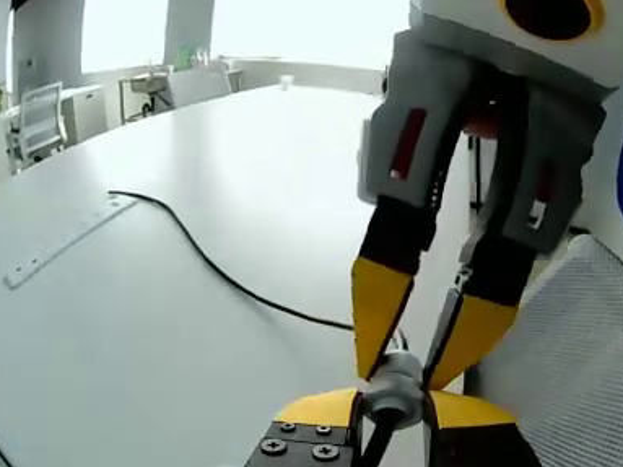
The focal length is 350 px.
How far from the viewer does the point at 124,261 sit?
1.393 feet

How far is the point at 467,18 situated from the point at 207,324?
1.115 feet

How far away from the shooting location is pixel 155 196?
598mm

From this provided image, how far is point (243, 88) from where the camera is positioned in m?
2.800

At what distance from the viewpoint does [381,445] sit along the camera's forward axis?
96 mm

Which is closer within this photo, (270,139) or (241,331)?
(241,331)

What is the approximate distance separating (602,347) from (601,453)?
0.259 ft

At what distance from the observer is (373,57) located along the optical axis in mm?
2323

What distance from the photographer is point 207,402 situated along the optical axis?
26.0cm

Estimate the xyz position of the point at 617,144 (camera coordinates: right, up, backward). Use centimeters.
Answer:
(181.8, 58.0, -142.7)

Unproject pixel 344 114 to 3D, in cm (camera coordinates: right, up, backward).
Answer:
(11.4, 46.5, -129.3)

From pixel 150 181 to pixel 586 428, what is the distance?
0.766 metres

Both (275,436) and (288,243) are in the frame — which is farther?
(288,243)

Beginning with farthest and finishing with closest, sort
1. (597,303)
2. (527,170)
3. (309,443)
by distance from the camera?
1. (597,303)
2. (527,170)
3. (309,443)

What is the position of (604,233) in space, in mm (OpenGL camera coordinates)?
(1859, 7, -1624)

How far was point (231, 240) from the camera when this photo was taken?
479 mm

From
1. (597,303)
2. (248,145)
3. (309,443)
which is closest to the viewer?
(309,443)

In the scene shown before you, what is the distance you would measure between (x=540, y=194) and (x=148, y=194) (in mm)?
643

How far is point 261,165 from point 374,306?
66.5 centimetres

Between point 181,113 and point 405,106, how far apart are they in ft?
4.510

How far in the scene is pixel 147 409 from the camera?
24.7 cm

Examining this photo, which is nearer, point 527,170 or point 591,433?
point 527,170

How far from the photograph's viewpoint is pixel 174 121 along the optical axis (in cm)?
115.9
